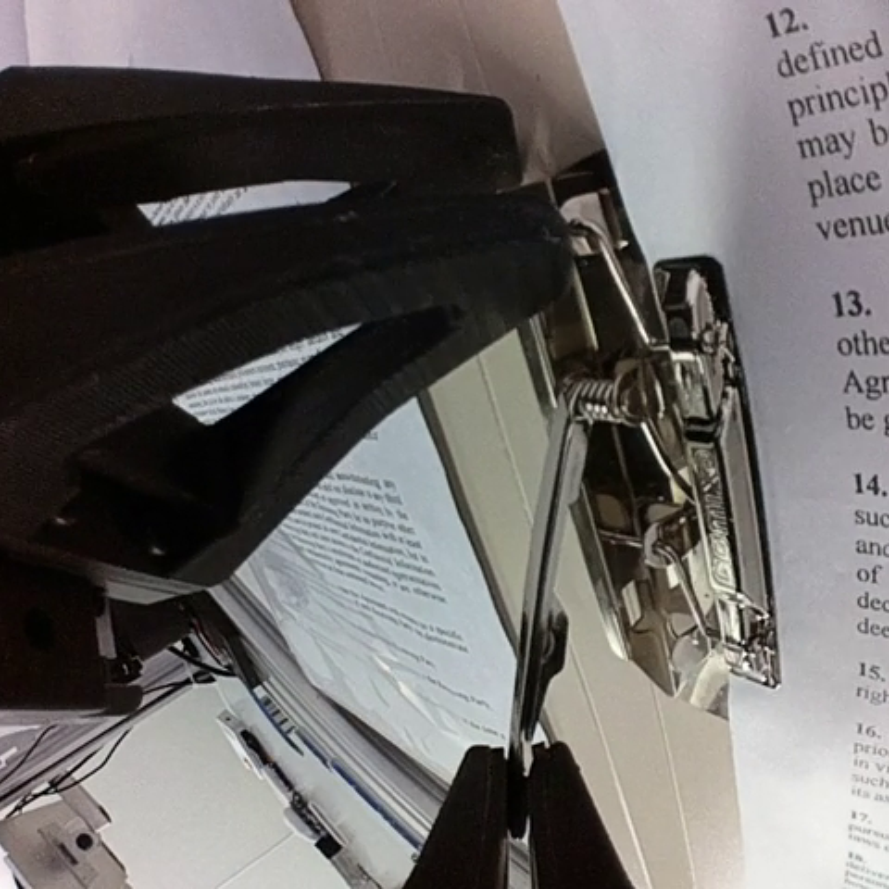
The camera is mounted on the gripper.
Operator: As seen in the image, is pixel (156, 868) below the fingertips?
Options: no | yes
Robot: yes
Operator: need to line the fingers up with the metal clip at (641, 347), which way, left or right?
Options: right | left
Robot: right
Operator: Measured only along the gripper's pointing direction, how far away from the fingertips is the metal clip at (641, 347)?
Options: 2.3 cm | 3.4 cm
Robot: 2.3 cm
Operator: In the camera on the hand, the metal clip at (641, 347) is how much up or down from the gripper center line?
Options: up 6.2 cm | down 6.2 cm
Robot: up 6.2 cm
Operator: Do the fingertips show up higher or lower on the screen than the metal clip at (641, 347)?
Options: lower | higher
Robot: lower
